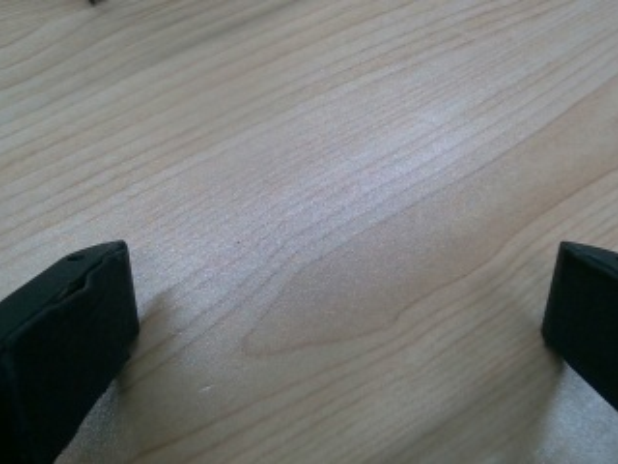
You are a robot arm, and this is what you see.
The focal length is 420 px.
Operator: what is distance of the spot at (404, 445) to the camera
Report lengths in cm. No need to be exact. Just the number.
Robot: 9
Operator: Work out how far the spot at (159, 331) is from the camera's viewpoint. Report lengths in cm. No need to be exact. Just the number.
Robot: 10
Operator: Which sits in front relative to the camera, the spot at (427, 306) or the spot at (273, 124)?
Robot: spot at (427, 306)
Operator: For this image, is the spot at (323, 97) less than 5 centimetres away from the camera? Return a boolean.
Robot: False
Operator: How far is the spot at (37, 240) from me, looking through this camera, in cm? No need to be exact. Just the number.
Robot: 10
